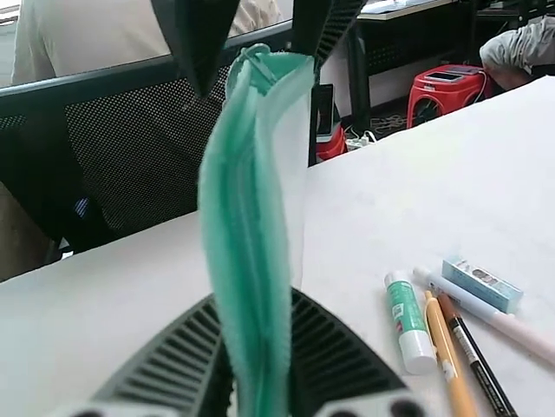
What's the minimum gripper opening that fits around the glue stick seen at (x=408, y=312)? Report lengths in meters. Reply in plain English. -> To grasp the glue stick seen at (x=408, y=312), the gripper must open about 0.020 m.
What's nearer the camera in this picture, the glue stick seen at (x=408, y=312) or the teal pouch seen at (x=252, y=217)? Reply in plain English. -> Of the two, the glue stick seen at (x=408, y=312) and the teal pouch seen at (x=252, y=217), the one nearest the camera is the teal pouch.
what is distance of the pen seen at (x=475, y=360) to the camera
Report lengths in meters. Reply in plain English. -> The pen seen at (x=475, y=360) appears at a camera distance of 0.246 m.
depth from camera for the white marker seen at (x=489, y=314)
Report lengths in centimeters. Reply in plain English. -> From the lens, the white marker seen at (x=489, y=314) is about 27.4 cm away.
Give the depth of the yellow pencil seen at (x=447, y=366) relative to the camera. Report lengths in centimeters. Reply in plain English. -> The yellow pencil seen at (x=447, y=366) has a depth from the camera of 24.6 cm.
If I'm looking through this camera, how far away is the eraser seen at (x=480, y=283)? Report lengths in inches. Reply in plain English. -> Seen from the camera, the eraser seen at (x=480, y=283) lies at a depth of 11.3 in.
